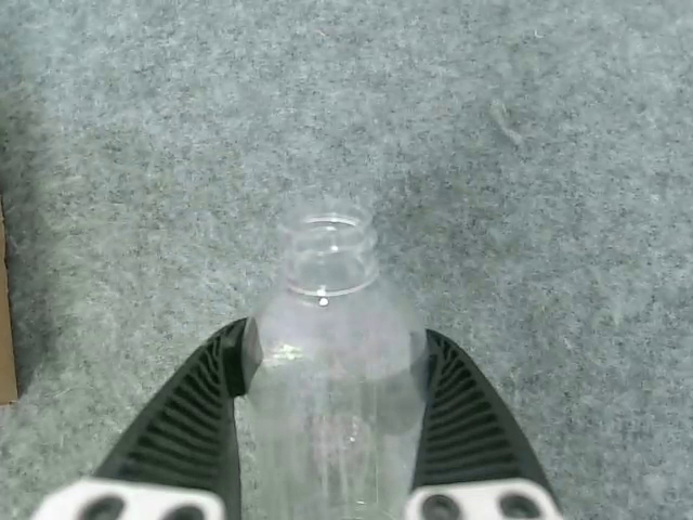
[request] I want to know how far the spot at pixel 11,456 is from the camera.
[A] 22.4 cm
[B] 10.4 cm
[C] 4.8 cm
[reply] A
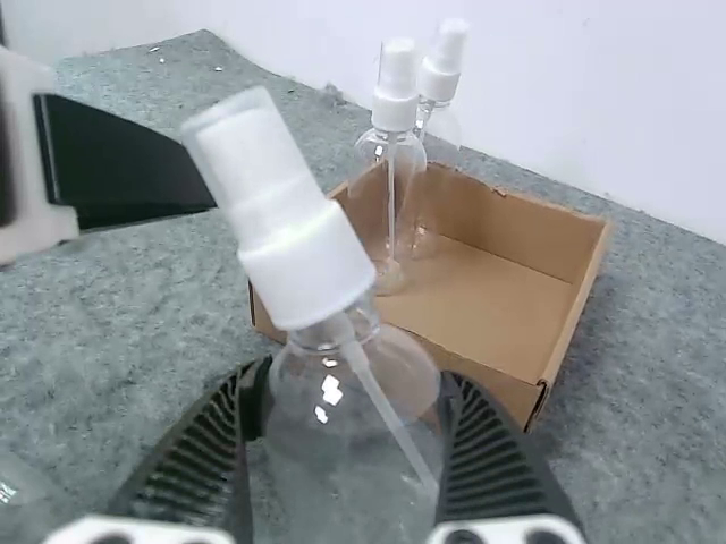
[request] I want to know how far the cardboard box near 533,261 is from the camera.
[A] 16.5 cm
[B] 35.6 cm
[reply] B
